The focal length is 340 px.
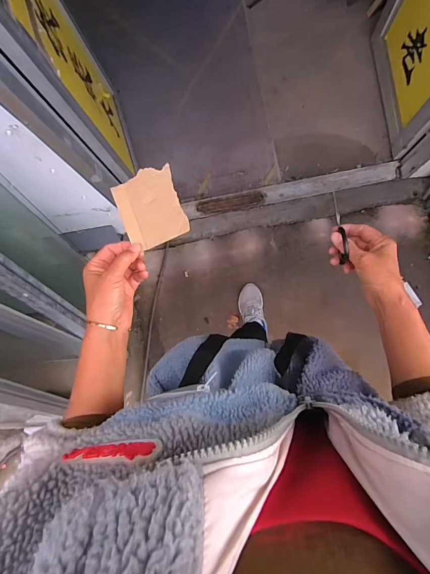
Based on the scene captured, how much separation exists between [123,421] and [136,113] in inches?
64.49

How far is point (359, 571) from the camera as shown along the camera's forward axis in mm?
165

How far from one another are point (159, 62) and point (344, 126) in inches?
36.39

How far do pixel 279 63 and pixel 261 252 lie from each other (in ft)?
2.885

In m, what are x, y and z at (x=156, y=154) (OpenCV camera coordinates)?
(-0.272, -0.612, 1.573)

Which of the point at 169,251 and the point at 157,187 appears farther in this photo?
the point at 169,251

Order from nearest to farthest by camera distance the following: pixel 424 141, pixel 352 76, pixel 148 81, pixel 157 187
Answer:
pixel 157 187, pixel 424 141, pixel 352 76, pixel 148 81

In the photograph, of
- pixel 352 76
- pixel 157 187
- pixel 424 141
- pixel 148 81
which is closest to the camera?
pixel 157 187

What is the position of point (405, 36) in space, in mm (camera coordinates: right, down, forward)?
(699, -920, 1250)

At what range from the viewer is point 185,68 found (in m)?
1.635

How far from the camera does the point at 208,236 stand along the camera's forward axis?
1527 mm

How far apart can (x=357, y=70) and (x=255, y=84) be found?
443 mm

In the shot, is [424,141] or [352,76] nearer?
[424,141]

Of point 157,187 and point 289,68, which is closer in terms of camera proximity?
point 157,187

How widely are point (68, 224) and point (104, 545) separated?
131.6 cm

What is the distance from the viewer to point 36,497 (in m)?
0.231

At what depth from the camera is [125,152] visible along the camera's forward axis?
1.339 metres

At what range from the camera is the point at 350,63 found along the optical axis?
4.808 feet

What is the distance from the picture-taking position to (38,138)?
2.538ft

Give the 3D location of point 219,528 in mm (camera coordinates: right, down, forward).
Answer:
(2, 119, 168)

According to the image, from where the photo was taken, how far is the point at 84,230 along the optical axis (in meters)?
1.435

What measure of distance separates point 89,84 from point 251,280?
0.949m

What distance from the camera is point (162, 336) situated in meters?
1.503
